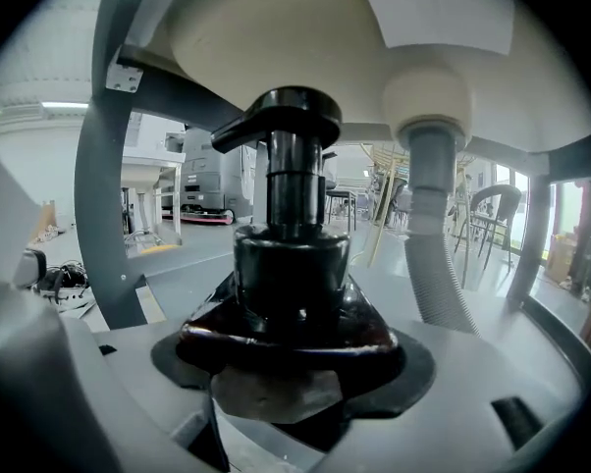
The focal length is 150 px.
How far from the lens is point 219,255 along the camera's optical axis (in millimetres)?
269

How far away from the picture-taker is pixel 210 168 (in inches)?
42.65

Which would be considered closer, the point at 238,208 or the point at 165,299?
the point at 165,299

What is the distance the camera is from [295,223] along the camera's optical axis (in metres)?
0.085

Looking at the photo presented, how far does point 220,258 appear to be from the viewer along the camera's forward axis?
26.0cm

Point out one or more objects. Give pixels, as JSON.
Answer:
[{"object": "dark pump bottle", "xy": [292, 263]}, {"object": "grey corrugated drain hose", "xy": [435, 242]}]

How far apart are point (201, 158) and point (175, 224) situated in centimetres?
71.8

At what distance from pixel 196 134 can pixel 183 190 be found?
21.26 inches

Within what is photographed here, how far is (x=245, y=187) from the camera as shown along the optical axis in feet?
4.880

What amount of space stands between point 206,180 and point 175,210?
536mm

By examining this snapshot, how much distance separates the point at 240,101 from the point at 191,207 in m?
1.326

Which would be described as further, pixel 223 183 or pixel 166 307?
pixel 223 183

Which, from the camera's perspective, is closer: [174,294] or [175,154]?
[174,294]

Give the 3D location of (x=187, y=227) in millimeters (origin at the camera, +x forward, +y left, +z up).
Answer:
(1060, 903, 78)

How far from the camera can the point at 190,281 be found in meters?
0.171

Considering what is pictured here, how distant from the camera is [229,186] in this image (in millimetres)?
1231

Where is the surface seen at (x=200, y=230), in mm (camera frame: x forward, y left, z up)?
(1024, 734, 50)

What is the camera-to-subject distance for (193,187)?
1.117 meters
